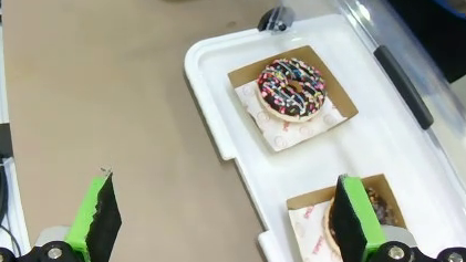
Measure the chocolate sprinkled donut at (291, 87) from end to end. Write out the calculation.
Real size ≈ 9.1 cm
Edges: (264, 70), (320, 108)
Size in the image = √((320 − 264)² + (108 − 70)²) = 68 px
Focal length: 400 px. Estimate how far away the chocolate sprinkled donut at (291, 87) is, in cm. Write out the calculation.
Distance = focal length × real size ÷ size in the image = 400 × 9.1 ÷ 68 = 53.5 cm
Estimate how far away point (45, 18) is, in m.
0.60
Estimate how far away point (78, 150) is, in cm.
48.2
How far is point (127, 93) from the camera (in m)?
0.54
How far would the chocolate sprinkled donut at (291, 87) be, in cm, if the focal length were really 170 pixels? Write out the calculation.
Distance = focal length × real size ÷ size in the image = 170 × 9.1 ÷ 68 = 22.8 cm
